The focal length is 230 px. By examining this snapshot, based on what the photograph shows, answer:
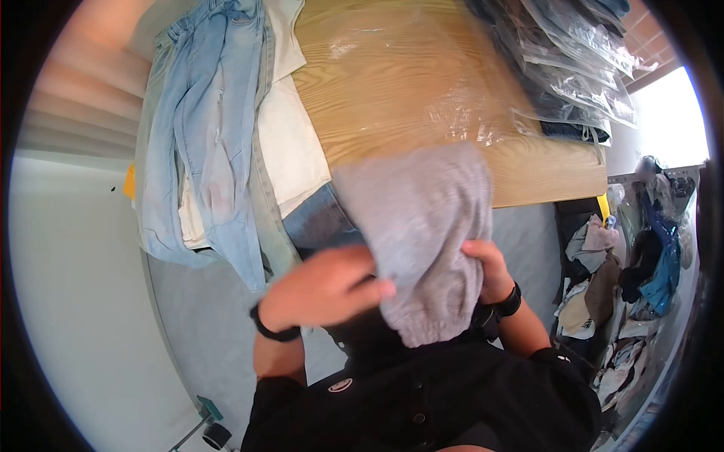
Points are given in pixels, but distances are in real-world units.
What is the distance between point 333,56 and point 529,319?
566 millimetres

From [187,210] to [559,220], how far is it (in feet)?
5.01

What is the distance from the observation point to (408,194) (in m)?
0.23

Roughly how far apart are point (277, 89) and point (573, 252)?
1.37m

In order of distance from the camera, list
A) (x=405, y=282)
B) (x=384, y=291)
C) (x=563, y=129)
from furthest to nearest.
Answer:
(x=563, y=129) > (x=405, y=282) > (x=384, y=291)

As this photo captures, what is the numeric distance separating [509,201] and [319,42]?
464mm

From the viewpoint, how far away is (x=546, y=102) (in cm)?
27.8

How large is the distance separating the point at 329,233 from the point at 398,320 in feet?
0.58

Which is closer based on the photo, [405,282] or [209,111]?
[405,282]

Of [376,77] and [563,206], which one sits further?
[563,206]

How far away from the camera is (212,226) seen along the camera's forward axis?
0.33 metres

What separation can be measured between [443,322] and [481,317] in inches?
3.57

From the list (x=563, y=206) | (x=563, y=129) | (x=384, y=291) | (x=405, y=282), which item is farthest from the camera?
(x=563, y=206)

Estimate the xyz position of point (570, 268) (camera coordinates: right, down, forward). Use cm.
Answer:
(109.6, 27.3, 84.7)

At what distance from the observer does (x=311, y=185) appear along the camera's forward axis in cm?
34.8

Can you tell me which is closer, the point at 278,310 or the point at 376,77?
the point at 278,310

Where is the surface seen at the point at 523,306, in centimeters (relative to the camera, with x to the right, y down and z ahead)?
(25.6, 14.3, 28.9)

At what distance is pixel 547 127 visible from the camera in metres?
0.30

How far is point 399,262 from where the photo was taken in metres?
0.21

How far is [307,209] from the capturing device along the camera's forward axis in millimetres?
352

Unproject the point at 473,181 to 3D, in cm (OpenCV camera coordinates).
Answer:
(12.3, -4.1, 24.1)

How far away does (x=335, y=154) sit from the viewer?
35.7 cm

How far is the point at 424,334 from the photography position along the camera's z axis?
0.758 ft
